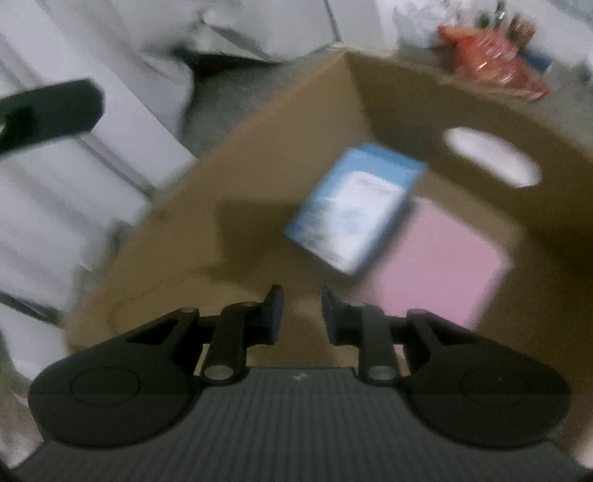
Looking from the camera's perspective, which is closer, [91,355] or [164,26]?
[91,355]

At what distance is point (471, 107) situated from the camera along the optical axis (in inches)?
6.38

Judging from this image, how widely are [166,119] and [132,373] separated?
56.87 inches

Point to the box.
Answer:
(259, 208)

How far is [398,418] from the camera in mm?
40

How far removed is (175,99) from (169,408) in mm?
1510

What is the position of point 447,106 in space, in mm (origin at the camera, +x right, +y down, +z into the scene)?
(118, -96, 181)

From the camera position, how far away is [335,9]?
3.036 feet

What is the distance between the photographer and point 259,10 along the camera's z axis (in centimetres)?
87.2

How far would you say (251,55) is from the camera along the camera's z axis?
3.376 feet

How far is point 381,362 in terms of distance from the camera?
0.06 metres

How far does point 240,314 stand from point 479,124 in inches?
8.04

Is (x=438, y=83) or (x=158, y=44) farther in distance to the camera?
(x=158, y=44)

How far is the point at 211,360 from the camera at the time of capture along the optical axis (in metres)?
0.06

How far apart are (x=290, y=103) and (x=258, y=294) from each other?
0.18 m

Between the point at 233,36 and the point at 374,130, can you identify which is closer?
the point at 374,130

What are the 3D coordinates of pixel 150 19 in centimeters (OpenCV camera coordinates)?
(-66.4, -93.5, 84.1)

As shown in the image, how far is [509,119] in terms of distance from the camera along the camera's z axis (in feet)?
0.46
